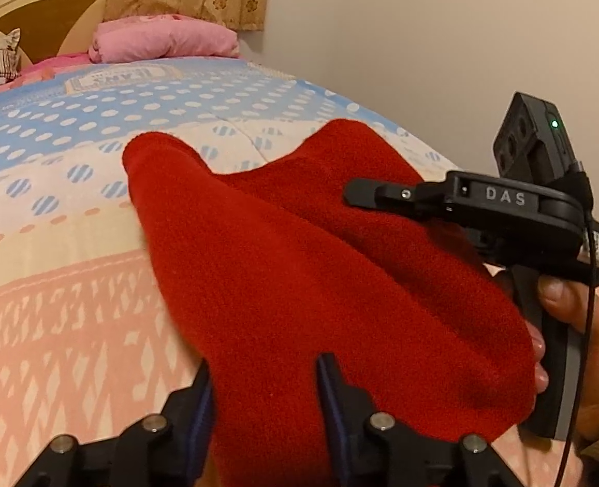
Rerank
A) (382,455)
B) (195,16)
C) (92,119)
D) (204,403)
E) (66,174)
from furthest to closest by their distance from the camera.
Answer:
1. (195,16)
2. (92,119)
3. (66,174)
4. (204,403)
5. (382,455)

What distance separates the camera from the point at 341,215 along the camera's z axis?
0.626 ft

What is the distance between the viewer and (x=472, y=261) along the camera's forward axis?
0.518ft

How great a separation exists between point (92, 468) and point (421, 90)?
5.118 feet

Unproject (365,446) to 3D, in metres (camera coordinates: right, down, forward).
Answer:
(0.018, 0.051, 0.067)

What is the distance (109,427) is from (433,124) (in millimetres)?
1489

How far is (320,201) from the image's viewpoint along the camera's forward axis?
0.204 m

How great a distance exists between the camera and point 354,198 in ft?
0.625

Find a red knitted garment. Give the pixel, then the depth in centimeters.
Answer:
[301,280], 14.8 centimeters

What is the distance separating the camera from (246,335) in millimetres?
118

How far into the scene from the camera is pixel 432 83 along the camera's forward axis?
47.21 inches

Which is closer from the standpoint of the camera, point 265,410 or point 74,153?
point 265,410

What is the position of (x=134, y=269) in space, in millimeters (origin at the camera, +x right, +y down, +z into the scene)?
(-113, 16, 196)

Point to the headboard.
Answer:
(32, 1)

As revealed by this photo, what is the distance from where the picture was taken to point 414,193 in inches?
6.55

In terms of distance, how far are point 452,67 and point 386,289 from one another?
135.6 centimetres

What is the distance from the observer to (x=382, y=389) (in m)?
0.120

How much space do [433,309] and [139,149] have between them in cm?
23.2

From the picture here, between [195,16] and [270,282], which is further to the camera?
[195,16]
